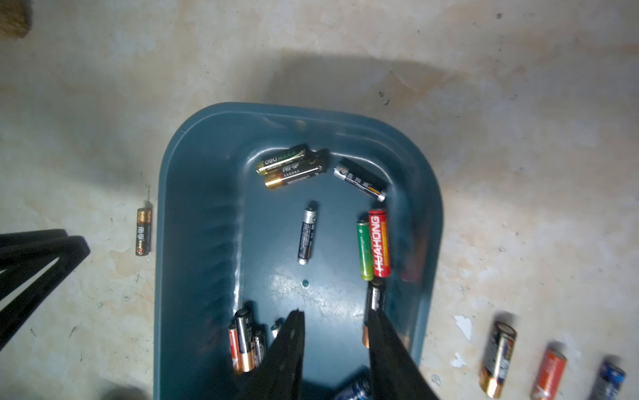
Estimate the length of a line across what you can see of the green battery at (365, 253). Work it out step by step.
Real span ≈ 4.5 cm
Edges: (362, 219), (368, 280)
Apparent span = √((368 − 362)² + (280 − 219)²) = 61 px
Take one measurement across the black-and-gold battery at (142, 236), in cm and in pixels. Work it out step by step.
Real span ≈ 4.4 cm
Edges: (142, 255), (144, 208)
Apparent span = √((144 − 142)² + (255 − 208)²) = 47 px
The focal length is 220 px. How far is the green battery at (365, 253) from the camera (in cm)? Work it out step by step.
Distance = focal length × real span ÷ apparent span = 220 × 4.5 ÷ 61 = 16.2 cm
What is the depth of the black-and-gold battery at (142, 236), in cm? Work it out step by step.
Distance = focal length × real span ÷ apparent span = 220 × 4.4 ÷ 47 = 20.6 cm
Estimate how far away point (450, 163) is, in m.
0.165
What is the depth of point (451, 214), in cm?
16.8
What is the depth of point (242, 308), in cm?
20.2
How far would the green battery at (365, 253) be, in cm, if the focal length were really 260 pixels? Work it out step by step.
Distance = focal length × real span ÷ apparent span = 260 × 4.5 ÷ 61 = 19.2 cm
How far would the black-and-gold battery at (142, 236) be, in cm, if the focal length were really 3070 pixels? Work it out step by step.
Distance = focal length × real span ÷ apparent span = 3070 × 4.4 ÷ 47 = 287.4 cm
